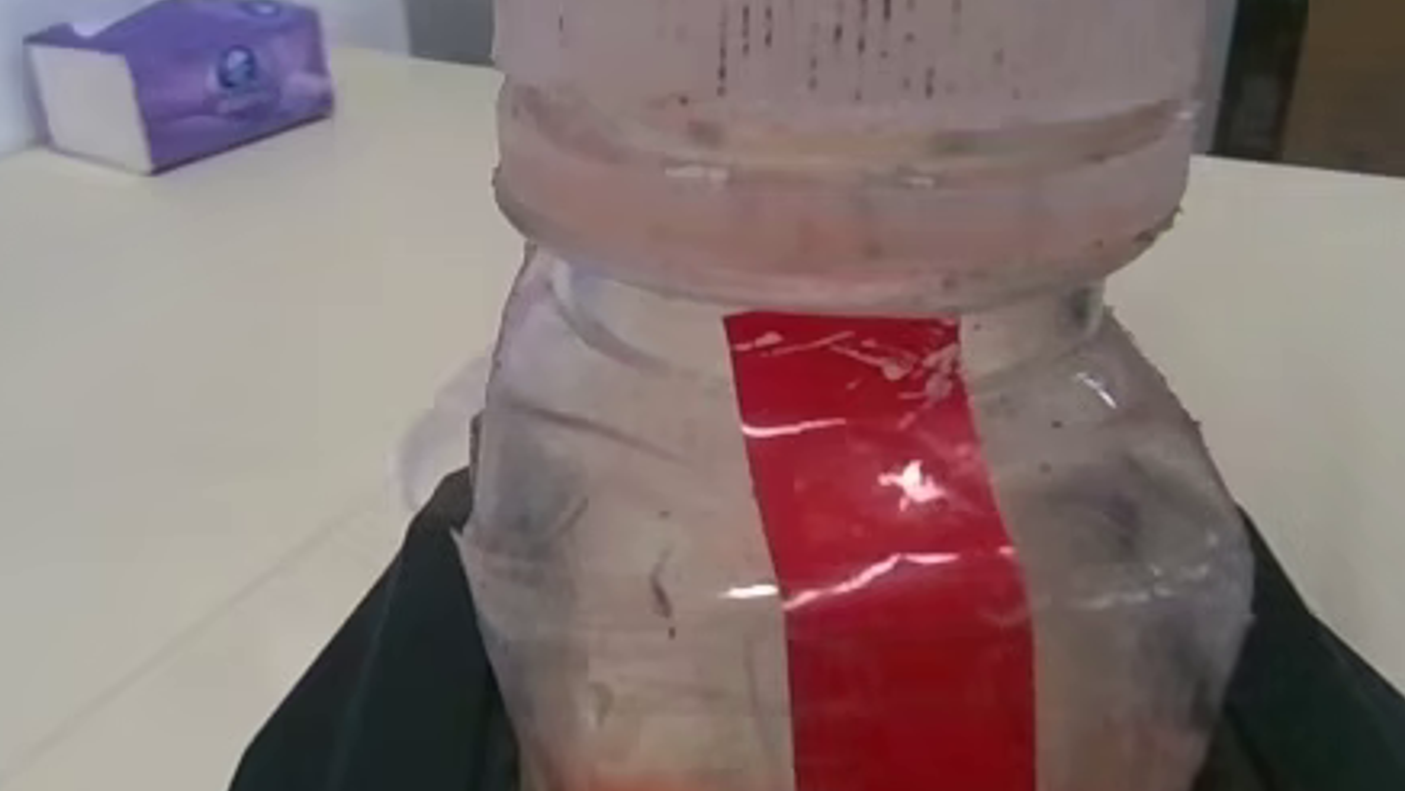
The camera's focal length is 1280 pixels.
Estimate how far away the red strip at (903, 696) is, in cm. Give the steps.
True size ≈ 1.1 cm
Endpoints: (793, 709), (1033, 681)
Size in pixels = √((1033 − 793)² + (709 − 681)²) = 242 px
Distance from the camera = focal length × true size / size in pixels = 1280 × 1.1 / 242 = 5.8 cm
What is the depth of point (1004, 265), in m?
0.062
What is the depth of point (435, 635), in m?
0.069
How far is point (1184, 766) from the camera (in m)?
0.064
